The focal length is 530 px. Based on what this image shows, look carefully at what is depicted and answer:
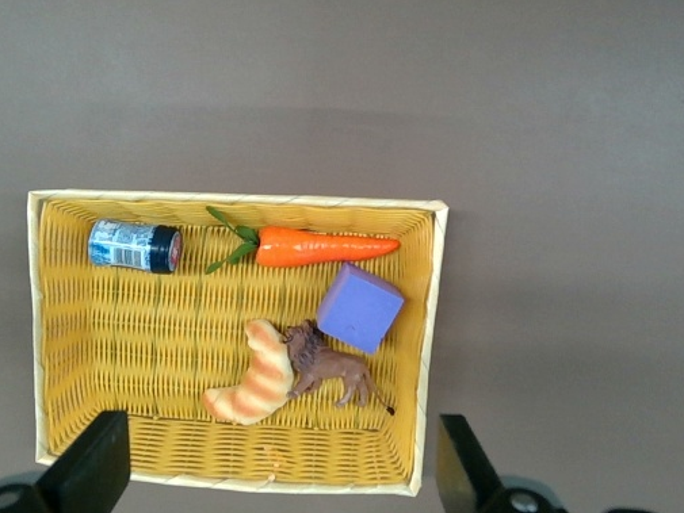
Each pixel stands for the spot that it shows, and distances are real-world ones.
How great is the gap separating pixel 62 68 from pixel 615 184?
22.77 inches

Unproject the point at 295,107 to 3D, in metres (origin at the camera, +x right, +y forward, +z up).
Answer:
(-0.047, 0.525, 0.151)

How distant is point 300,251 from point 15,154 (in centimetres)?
31.8

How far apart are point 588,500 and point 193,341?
1.536ft

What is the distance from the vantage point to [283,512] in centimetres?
59.6

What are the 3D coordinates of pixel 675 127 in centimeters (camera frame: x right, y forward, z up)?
(33.6, 53.2, 13.0)

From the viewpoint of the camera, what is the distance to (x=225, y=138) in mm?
529

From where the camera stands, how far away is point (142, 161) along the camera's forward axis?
53.2 cm

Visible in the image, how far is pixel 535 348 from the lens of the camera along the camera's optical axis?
1.862 feet

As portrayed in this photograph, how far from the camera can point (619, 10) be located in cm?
51.3

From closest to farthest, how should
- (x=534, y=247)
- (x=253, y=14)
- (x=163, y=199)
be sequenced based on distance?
1. (x=163, y=199)
2. (x=253, y=14)
3. (x=534, y=247)

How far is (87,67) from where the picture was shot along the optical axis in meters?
0.516

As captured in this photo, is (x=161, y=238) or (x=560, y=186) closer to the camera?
(x=161, y=238)

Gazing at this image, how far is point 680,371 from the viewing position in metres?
0.573

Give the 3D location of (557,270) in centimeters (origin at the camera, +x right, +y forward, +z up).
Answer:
(22.4, 55.4, -1.4)

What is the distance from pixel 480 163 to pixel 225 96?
268 millimetres

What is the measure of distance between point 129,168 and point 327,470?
36.9 centimetres

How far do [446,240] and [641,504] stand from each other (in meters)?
0.368

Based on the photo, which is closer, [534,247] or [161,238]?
[161,238]

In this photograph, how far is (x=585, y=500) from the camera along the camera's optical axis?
0.596m

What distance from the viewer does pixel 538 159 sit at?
53.5 cm

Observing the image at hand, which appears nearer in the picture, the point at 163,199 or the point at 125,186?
the point at 163,199

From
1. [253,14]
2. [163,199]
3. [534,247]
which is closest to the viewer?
[163,199]
